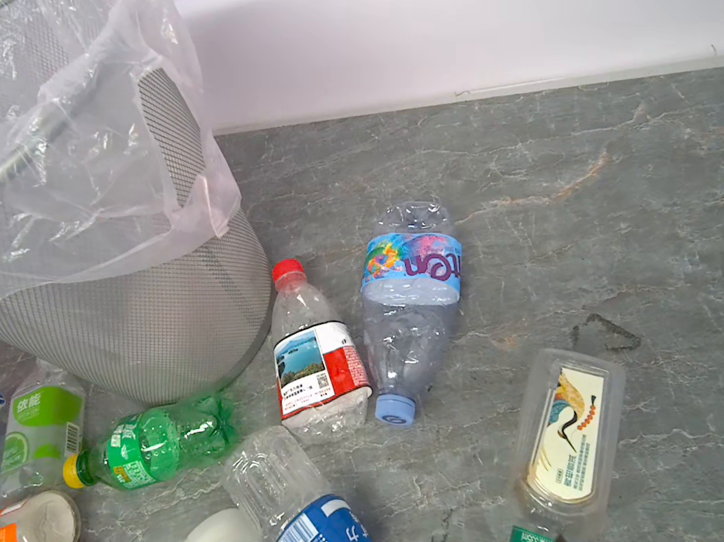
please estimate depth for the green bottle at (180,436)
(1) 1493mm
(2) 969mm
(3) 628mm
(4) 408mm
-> 4
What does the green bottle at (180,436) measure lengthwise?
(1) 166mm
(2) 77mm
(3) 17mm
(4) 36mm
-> 1
